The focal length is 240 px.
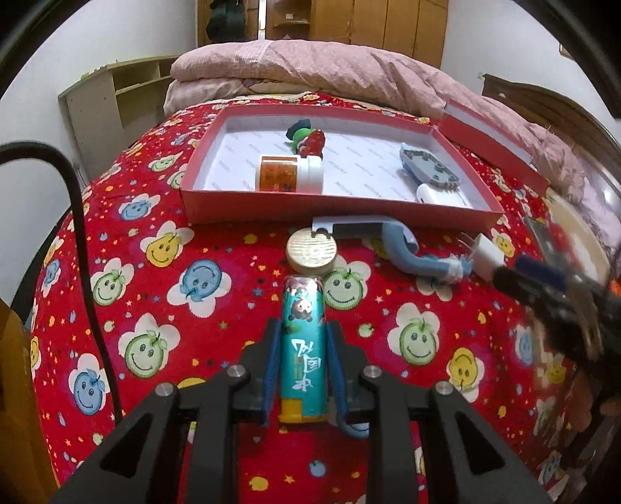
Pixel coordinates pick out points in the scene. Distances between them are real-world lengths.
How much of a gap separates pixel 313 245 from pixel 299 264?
0.052 ft

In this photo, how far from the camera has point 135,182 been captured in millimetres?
189

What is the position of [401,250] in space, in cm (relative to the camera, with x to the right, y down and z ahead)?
(6.3, -0.9, 13.9)

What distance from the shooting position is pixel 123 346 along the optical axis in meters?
0.108

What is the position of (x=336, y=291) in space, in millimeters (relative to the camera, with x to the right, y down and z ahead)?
(22, 16, 141)

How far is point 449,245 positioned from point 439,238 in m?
0.011

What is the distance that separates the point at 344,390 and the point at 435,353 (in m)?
0.085

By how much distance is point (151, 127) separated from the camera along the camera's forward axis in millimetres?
1485

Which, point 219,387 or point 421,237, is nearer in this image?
point 219,387

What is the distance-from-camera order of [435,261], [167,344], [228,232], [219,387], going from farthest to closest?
[228,232], [435,261], [167,344], [219,387]

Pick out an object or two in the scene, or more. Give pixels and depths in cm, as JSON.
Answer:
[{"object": "red box", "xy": [334, 204], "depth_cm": 14.7}, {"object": "teal lighter", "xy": [304, 351], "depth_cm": 10.7}, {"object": "round gold-coloured tin", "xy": [313, 254], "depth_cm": 14.1}, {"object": "red smiley-flower bedspread", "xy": [186, 295], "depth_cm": 13.2}, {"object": "pill bottle", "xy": [289, 175], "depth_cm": 14.1}, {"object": "grey plate", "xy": [429, 169], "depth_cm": 19.7}]

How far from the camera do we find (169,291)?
132mm

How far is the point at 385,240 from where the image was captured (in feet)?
0.466

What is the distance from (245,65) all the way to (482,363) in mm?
810

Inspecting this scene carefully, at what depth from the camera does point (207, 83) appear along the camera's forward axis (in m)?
0.536

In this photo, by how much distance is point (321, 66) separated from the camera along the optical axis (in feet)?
1.737

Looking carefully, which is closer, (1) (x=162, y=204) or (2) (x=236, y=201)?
(2) (x=236, y=201)

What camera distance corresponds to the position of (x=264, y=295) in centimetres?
13.7
